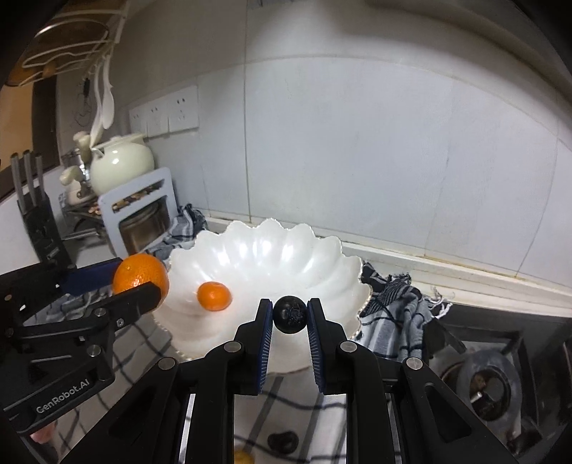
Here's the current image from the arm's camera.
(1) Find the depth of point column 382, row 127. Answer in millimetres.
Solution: Roughly 265mm from the viewpoint.
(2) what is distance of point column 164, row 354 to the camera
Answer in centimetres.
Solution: I'd say 22.8cm.
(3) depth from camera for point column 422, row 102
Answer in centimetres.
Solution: About 22.0cm.
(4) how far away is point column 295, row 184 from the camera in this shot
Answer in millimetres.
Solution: Looks like 363mm.
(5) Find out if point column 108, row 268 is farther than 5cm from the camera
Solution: yes
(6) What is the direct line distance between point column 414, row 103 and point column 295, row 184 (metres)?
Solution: Approximately 0.236m.
